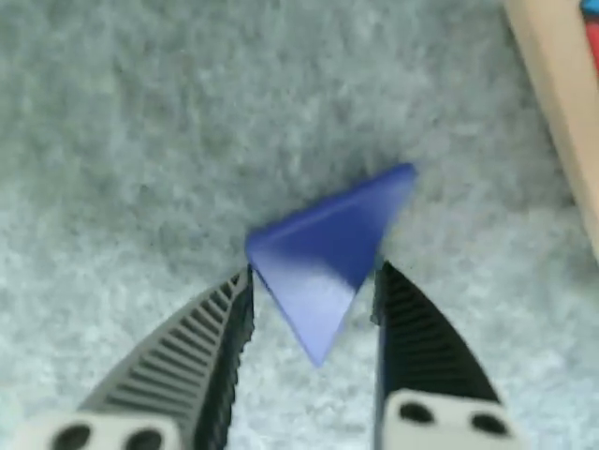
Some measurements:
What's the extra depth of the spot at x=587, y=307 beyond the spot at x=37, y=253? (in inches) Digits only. 1.4
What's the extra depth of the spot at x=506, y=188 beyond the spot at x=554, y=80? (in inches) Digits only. 0.9
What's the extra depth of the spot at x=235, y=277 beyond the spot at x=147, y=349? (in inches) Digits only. 1.0
